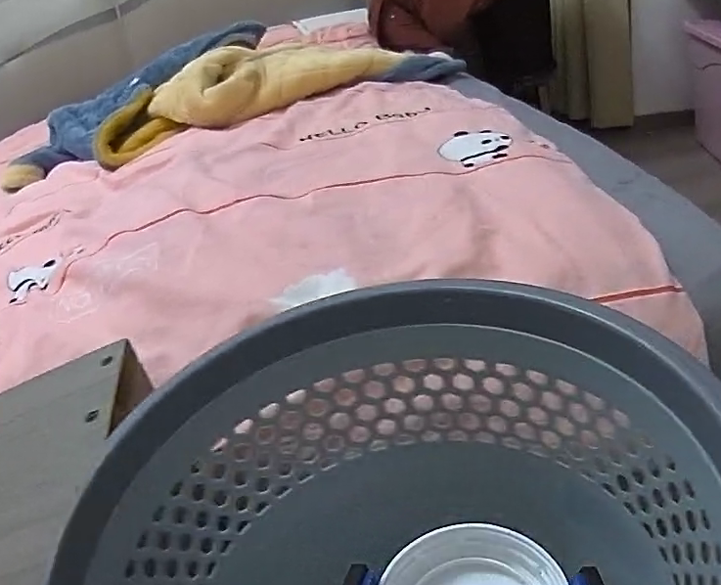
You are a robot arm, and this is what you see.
> Tell me the distance between the camera and the point at x=169, y=295.
(A) 20 inches (B) 28 inches
(A)
> What's the range from the camera to the point at x=56, y=496?
(A) 7 inches (B) 10 inches
(B)
> Is the point at x=642, y=311 or the point at x=473, y=79 the nearer one?
(A) the point at x=473, y=79 (B) the point at x=642, y=311
(B)
> I want to know how far the point at x=344, y=415 is from the camera.
(A) 25 inches (B) 54 inches (C) 11 inches
(C)
